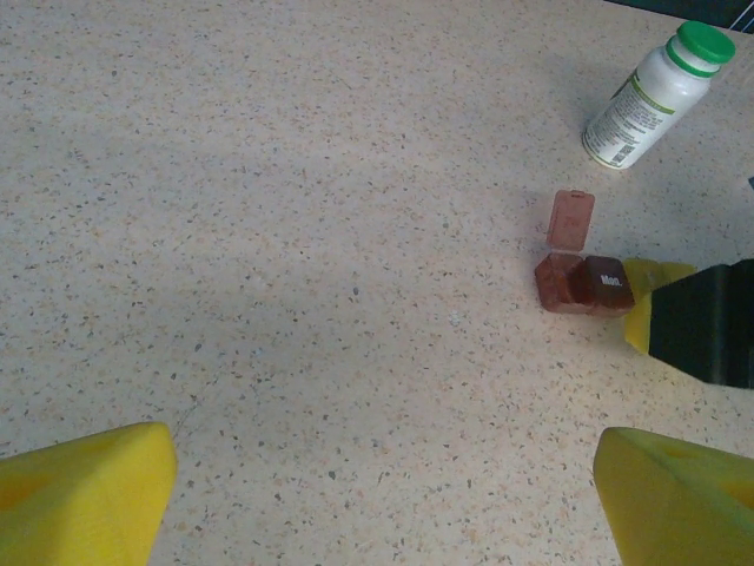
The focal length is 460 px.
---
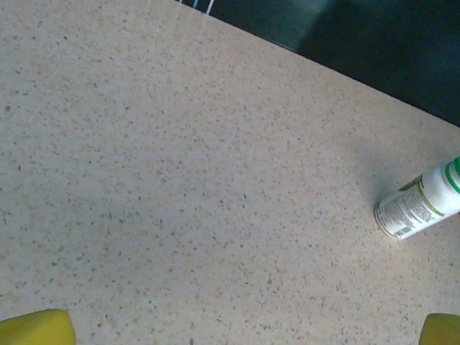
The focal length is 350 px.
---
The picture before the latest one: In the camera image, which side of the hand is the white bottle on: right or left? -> Right.
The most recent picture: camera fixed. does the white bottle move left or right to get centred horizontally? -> Left.
